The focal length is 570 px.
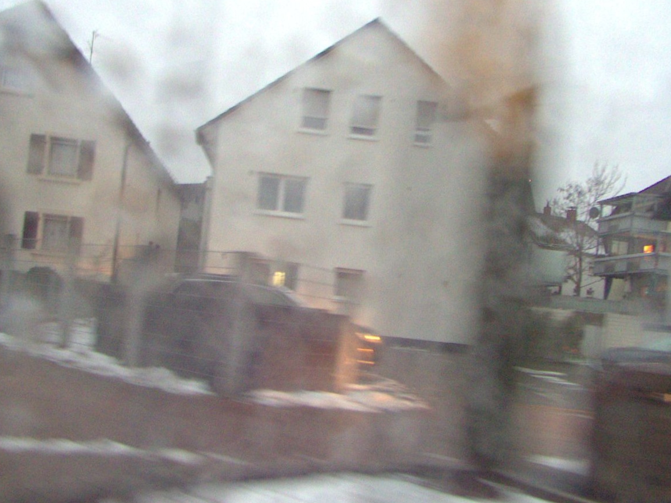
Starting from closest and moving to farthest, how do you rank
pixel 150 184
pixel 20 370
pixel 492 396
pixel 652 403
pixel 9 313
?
pixel 492 396
pixel 652 403
pixel 20 370
pixel 9 313
pixel 150 184

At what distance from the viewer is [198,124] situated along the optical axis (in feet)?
10.7

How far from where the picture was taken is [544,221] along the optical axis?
465 centimetres

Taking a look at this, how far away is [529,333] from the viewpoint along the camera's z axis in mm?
4503

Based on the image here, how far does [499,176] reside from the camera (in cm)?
469

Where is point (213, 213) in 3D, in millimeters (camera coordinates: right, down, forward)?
(-4208, -1249, 19616)

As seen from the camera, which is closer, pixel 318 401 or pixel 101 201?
pixel 318 401

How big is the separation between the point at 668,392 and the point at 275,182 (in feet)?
53.3

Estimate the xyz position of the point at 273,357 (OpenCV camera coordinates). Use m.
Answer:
(-0.84, 1.37, 7.61)

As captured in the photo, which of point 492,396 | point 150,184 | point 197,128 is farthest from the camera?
point 150,184

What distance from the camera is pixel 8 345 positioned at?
926 centimetres

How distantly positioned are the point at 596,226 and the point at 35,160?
33395 millimetres

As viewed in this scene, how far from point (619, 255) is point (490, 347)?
130 ft

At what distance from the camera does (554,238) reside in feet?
15.2

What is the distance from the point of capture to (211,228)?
1954 centimetres

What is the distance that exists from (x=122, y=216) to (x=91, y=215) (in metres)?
1.18

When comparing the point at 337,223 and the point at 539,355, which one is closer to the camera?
the point at 539,355

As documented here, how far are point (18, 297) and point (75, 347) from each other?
6.52 ft

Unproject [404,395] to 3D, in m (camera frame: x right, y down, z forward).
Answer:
(1.17, 2.38, 9.78)

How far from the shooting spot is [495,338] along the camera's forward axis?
447 centimetres

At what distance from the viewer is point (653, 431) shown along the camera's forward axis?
5077 millimetres

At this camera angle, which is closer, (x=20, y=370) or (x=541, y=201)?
(x=541, y=201)

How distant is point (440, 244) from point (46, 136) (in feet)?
67.2
